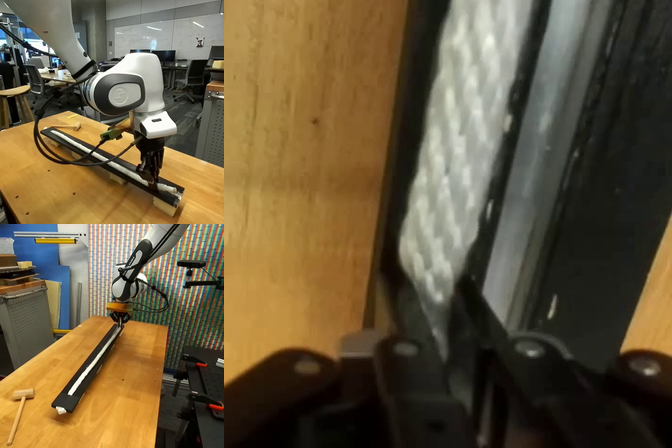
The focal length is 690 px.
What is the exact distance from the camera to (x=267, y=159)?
0.212 meters

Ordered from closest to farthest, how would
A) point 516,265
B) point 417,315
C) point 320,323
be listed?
point 417,315, point 516,265, point 320,323

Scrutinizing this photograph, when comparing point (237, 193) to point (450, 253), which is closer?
point (450, 253)

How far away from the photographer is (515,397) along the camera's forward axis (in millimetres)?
120

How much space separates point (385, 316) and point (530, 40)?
6.5 centimetres

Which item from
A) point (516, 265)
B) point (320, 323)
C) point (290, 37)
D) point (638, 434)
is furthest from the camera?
point (320, 323)

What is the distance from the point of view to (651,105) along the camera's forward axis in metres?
0.163

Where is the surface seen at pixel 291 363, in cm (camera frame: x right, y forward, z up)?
(-2.6, 11.5, -2.4)

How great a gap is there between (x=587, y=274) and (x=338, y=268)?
0.297ft

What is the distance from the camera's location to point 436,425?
98mm

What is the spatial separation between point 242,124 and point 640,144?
0.112 m

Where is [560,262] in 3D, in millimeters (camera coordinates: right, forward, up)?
(26, 175, -9)

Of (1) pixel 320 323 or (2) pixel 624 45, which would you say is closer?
(2) pixel 624 45

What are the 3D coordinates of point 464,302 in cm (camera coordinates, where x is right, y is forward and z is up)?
(0.3, 15.6, -1.7)

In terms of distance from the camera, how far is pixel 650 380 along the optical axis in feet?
0.409

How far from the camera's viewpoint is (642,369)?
12.7 centimetres

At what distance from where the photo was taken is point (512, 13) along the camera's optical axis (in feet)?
0.469

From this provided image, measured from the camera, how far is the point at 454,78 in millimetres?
149

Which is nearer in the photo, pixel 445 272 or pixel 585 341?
pixel 445 272

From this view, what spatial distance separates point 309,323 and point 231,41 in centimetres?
10.3

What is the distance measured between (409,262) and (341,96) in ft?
0.223

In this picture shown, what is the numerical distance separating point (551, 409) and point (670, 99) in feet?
0.278

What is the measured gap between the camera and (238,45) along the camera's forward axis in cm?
19.5
